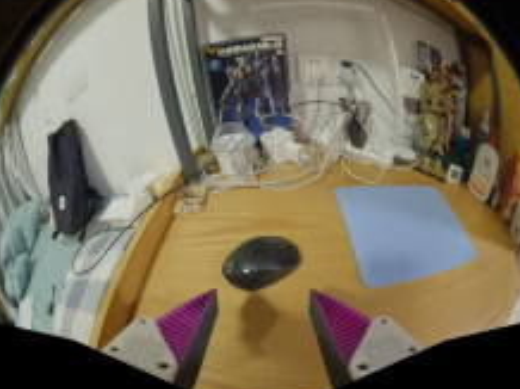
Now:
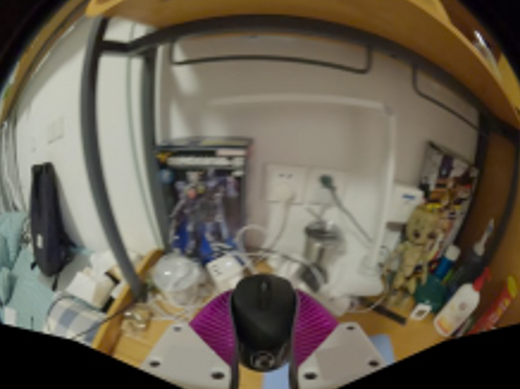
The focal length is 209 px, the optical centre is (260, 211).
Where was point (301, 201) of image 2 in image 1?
[330, 82]
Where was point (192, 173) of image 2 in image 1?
[239, 58]
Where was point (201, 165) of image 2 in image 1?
[247, 51]
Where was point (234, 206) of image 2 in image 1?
[279, 80]
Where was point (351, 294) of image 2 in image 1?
[391, 156]
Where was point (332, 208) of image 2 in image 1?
[356, 88]
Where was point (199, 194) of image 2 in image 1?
[246, 74]
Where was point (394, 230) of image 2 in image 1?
[411, 112]
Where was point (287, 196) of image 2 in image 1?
[318, 77]
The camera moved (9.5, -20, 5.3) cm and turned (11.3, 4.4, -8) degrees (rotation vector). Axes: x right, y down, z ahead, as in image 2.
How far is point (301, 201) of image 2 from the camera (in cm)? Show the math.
Same point in image 1: (330, 82)
Lens distortion: too large to triangulate
Estimated depth ≈ 47.3 cm
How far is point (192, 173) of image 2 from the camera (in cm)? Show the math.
Same point in image 1: (239, 58)
Lens distortion: too large to triangulate
Estimated depth ≈ 38.1 cm
